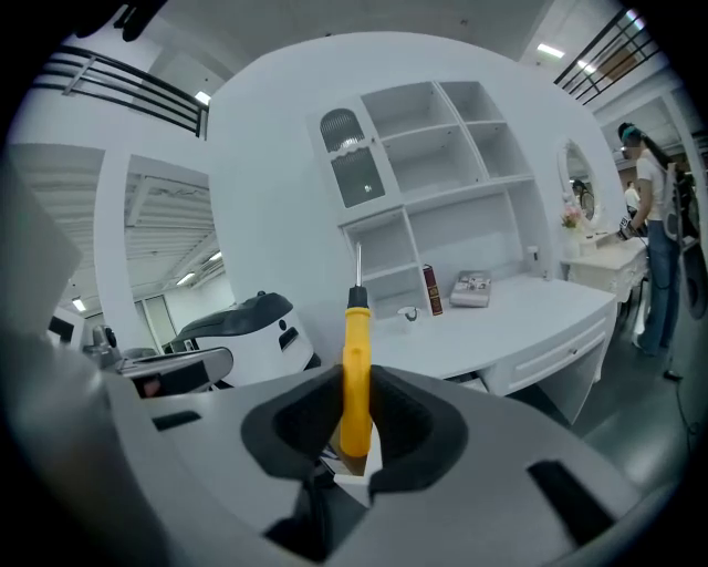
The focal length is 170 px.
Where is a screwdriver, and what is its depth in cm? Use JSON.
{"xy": [353, 378], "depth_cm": 10.1}
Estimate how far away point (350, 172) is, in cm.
65.5
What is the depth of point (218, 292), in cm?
378.4
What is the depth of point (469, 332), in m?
0.499
